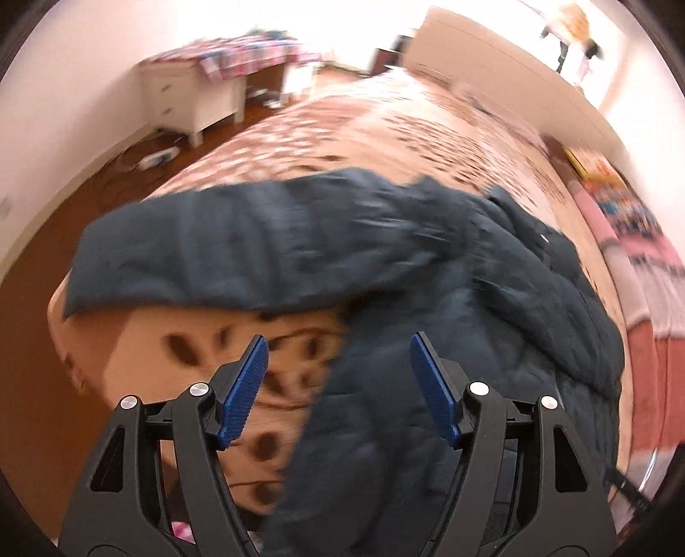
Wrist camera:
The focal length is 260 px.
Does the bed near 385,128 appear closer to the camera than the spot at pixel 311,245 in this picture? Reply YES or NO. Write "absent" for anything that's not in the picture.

NO

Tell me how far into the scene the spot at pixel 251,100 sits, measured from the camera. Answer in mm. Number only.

1478

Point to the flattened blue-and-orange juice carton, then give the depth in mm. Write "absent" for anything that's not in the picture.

absent

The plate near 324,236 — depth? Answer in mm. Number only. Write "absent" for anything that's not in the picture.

absent

